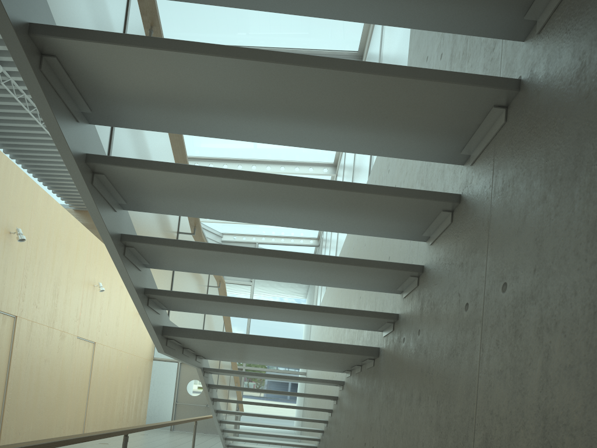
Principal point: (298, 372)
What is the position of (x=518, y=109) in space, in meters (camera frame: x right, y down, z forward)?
(0.68, -0.82, 1.54)

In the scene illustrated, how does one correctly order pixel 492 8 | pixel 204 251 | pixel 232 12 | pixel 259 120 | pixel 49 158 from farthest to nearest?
pixel 49 158 > pixel 232 12 > pixel 204 251 > pixel 259 120 > pixel 492 8

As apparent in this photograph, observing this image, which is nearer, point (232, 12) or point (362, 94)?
point (362, 94)

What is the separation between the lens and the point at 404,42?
3878mm

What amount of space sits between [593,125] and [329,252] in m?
9.63

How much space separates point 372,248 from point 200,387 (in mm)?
11674

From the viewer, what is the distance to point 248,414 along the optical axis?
6680mm

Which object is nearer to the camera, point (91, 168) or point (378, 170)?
point (91, 168)

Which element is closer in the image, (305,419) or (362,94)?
(362,94)

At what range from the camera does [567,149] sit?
1221mm

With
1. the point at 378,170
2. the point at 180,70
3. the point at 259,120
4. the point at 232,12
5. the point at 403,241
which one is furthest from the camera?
the point at 232,12

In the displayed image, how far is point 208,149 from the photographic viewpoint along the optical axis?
32.7 feet

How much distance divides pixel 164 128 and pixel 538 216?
4.70 feet

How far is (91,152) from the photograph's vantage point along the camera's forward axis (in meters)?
2.02

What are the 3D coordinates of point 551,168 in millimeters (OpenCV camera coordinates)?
(659, -529, 1289)

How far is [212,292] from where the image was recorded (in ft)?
18.1

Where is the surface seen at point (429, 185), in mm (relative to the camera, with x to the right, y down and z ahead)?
(669, -956, 2531)

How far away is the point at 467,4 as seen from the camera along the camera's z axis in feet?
4.68

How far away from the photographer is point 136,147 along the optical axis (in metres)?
2.60

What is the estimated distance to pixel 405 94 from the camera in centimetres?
161

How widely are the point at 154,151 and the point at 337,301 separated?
4323mm

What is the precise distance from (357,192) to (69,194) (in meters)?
11.4

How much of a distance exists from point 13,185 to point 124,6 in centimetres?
576
